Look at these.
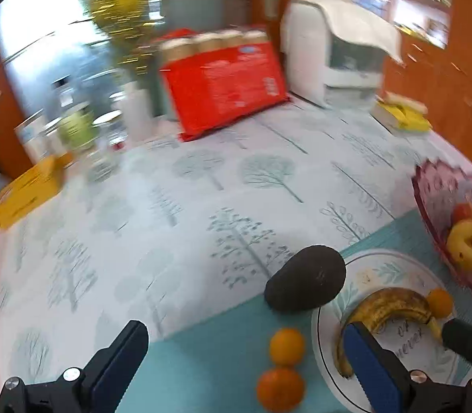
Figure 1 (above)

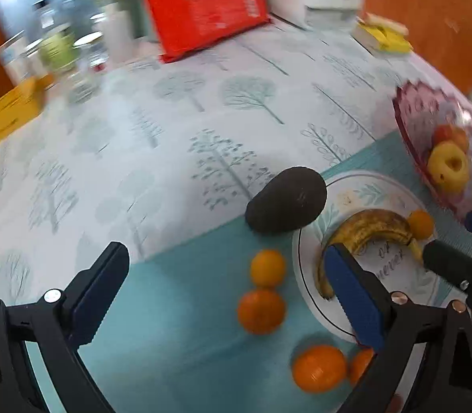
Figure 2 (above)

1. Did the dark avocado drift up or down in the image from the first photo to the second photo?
up
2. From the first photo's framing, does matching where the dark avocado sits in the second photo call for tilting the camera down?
yes
